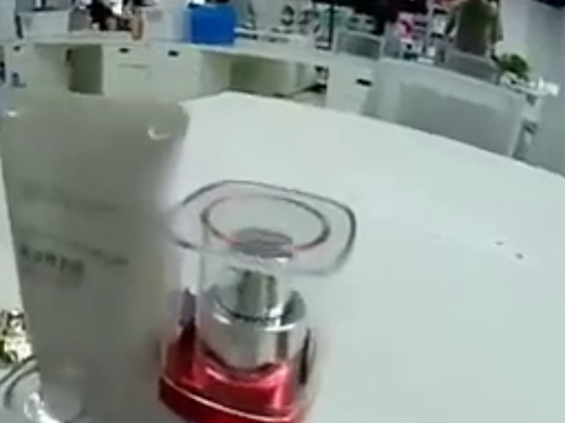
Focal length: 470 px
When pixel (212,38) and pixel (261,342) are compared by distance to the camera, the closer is pixel (261,342).
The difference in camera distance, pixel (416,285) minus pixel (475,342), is 6.7 cm.
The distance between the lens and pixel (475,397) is 28.4 cm.
